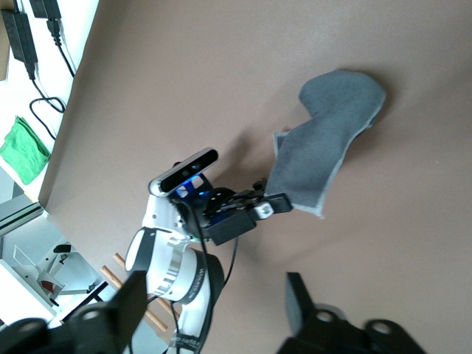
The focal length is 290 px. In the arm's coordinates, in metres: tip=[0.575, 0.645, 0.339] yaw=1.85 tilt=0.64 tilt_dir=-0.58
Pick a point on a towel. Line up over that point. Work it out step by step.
Towel: pixel (329, 139)
Where the gripper would land: (320, 143)
Error right in the image ≈ 0.008 m
Error up in the image ≈ 0.004 m
Image right, in the arm's axes = (cos(yaw), sin(yaw)) = (cos(1.85), sin(1.85)) = (-0.276, 0.961)
Image up, in the arm's axes = (-sin(yaw), cos(yaw)) = (-0.961, -0.276)
Move = error right × image right + error up × image up = 0.008 × (-0.276, 0.961) + 0.004 × (-0.961, -0.276) = (-0.006, 0.007) m
New position = tip + move = (0.575, 0.645) + (-0.006, 0.007) = (0.569, 0.652) m
Length of the move = √((-0.006)² + 0.007²) = 0.009 m
Already lined up (within 0.02 m)? 0.009 < 0.02, so yes
